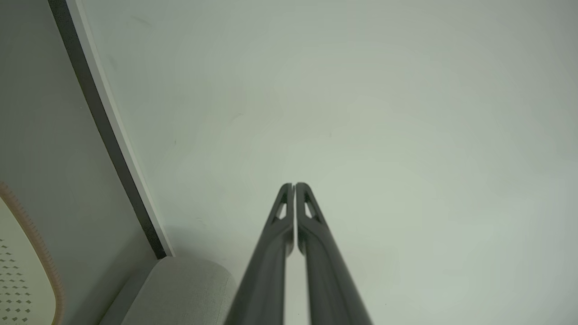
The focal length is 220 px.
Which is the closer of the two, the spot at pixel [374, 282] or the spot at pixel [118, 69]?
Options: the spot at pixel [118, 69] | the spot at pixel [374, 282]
the spot at pixel [118, 69]
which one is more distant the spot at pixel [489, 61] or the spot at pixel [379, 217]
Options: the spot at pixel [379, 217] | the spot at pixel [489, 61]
the spot at pixel [379, 217]
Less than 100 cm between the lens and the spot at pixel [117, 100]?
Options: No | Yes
Yes
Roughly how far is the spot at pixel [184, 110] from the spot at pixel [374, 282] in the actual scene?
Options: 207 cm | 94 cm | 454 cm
94 cm
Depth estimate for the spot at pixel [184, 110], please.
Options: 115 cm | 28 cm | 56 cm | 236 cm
56 cm
